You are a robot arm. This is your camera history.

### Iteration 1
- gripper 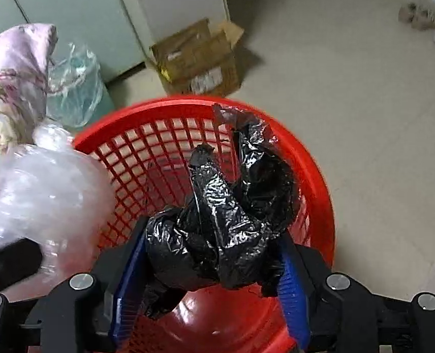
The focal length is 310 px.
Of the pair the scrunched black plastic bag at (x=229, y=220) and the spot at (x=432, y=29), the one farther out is the spot at (x=432, y=29).

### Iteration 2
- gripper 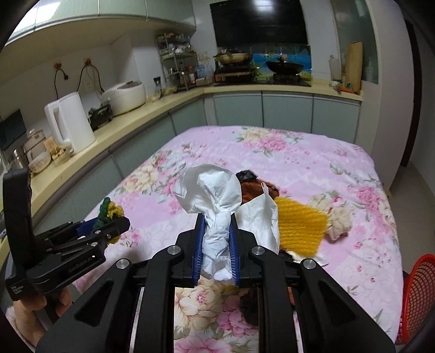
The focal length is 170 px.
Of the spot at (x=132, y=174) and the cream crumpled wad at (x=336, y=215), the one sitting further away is the spot at (x=132, y=174).
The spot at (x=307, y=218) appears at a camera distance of seven inches.
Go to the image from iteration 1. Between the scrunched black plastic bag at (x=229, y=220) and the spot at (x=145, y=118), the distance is six inches.
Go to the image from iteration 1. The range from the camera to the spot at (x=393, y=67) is forty-three inches.
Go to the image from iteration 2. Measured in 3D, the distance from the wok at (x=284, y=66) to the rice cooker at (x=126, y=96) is forty-three inches.
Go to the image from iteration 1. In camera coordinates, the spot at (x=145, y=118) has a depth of nine inches.
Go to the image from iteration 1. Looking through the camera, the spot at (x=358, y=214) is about thirty-two inches away.
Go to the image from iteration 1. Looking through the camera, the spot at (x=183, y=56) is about thirty-nine inches away.
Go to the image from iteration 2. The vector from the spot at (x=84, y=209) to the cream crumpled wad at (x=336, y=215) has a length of twenty-six inches.
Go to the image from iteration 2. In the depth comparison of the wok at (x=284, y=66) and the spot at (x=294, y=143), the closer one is the spot at (x=294, y=143).
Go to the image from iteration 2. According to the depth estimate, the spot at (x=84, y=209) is seventeen inches from the camera.
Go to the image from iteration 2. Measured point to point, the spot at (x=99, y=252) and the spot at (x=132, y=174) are fourteen inches apart.
